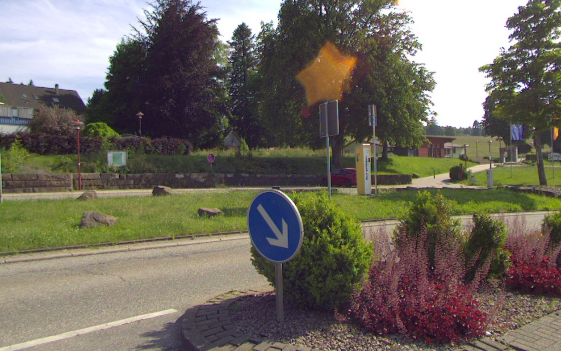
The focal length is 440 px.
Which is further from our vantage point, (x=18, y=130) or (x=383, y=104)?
(x=383, y=104)

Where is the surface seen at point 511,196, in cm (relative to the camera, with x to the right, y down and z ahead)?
(937, 83, 1861)

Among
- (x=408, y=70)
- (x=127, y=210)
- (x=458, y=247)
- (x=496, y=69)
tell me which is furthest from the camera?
(x=408, y=70)

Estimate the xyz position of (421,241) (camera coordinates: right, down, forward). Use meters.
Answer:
(1.71, 0.77, 5.50)

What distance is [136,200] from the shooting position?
40.8 ft

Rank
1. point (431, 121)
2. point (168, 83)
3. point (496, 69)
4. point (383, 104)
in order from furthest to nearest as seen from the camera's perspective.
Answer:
point (168, 83) > point (431, 121) > point (383, 104) > point (496, 69)

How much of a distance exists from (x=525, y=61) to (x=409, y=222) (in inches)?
794

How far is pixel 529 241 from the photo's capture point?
5752 millimetres

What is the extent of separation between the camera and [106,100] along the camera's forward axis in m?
62.9

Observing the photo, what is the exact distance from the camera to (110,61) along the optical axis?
212ft

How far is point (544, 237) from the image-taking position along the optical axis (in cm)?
626

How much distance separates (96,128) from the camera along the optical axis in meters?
39.5

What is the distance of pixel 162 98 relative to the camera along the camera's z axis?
195ft

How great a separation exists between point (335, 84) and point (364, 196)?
27.0 m

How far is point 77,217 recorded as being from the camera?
32.3ft

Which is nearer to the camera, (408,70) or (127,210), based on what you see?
(127,210)

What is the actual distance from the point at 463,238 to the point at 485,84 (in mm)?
21410

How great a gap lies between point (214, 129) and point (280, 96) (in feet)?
115

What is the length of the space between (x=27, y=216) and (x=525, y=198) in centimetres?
1791

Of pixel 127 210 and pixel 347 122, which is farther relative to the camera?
pixel 347 122

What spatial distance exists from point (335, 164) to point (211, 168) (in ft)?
46.0

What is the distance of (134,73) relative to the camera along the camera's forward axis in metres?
64.2

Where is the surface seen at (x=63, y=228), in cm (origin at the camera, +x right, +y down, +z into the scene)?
(-430, 101, 849)
